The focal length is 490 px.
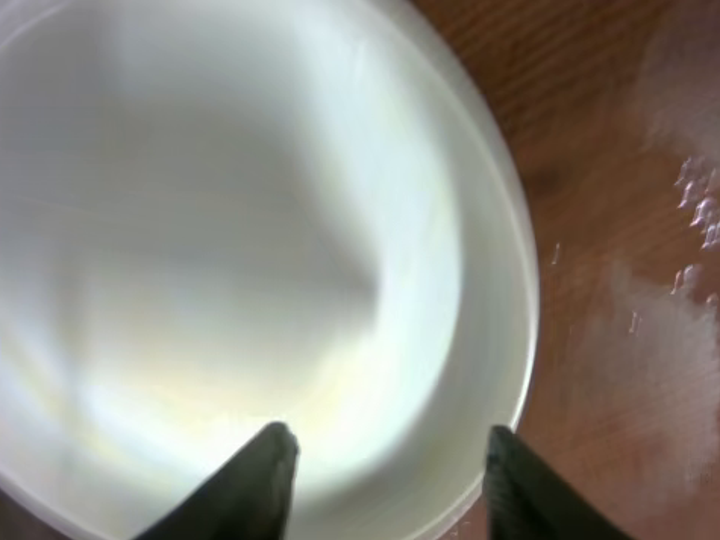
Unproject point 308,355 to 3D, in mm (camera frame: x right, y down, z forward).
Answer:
(-16, 27, 156)

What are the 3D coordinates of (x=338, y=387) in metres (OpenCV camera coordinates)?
(-0.006, 0.037, 0.157)

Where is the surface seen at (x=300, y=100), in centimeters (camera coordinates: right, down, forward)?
(-1.5, -4.4, 12.9)

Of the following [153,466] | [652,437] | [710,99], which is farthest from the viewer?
[153,466]

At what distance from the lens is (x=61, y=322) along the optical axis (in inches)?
6.70

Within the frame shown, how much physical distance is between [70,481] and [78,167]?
0.381 ft

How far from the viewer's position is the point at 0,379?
17.6 cm

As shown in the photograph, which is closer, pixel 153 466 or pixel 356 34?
pixel 356 34

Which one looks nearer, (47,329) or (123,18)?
(123,18)

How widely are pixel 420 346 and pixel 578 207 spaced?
0.060m

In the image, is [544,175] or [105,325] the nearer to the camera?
[544,175]

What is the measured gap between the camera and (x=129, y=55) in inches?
5.14

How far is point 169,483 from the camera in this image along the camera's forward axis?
0.182 m

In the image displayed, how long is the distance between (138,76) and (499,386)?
0.437 ft

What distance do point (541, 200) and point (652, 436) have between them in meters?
0.084

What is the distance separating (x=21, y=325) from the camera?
171 mm

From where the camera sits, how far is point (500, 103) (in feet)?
0.414

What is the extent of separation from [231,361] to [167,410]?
0.110 ft

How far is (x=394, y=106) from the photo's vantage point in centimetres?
12.4

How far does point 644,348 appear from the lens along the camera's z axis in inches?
5.51

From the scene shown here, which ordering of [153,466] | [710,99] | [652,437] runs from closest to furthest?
[710,99] < [652,437] < [153,466]

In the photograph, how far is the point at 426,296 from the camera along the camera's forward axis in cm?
14.1
